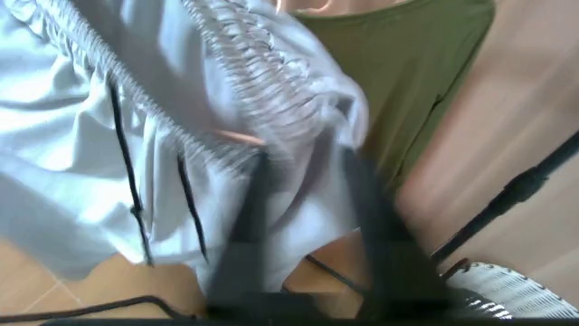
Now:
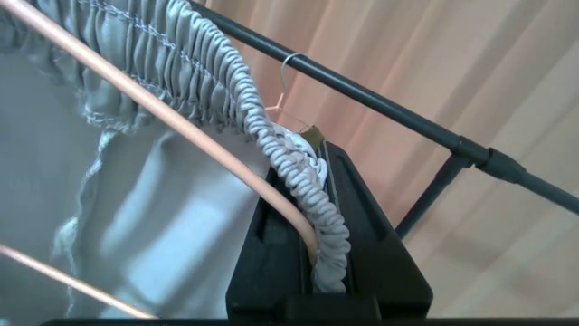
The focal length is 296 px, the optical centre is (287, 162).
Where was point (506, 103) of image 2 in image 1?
out of view
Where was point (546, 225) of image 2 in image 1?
out of view
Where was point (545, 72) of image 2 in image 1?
out of view
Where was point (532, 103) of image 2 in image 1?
out of view
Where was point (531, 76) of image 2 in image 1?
out of view
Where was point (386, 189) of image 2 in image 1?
[560, 63]
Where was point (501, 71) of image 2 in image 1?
out of view
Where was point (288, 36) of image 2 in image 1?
out of view
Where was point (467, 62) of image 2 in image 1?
out of view
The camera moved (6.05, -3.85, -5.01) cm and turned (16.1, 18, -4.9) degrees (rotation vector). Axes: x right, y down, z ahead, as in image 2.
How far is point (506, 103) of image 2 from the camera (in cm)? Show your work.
Same point in image 1: out of view, so can't triangulate
Depth ≈ 54.2 cm
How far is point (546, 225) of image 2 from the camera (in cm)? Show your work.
Same point in image 1: out of view, so can't triangulate
Depth ≈ 63.5 cm
